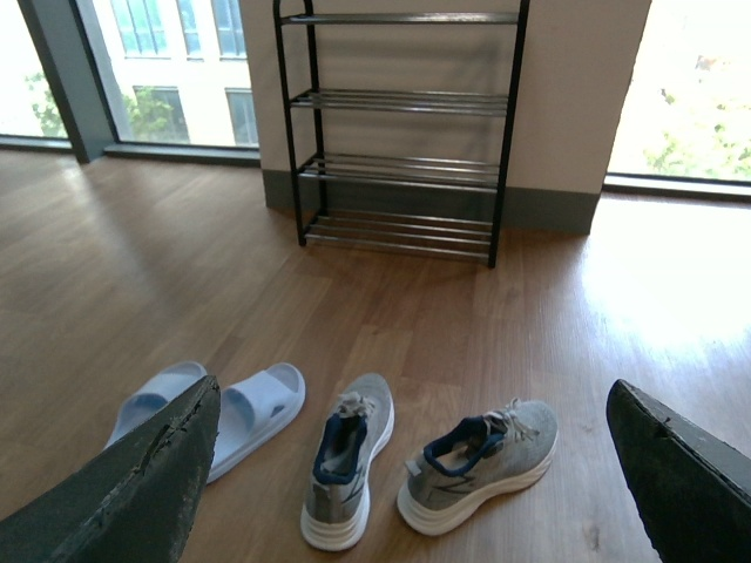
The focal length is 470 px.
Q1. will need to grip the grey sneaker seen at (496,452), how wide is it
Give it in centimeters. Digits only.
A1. 9.9

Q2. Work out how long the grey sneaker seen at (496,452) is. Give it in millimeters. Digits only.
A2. 247

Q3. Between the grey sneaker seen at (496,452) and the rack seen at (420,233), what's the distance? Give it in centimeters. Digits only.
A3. 78.0

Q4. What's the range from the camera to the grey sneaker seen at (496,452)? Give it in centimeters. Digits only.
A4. 57.8

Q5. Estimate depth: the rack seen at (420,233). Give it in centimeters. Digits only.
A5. 127.4

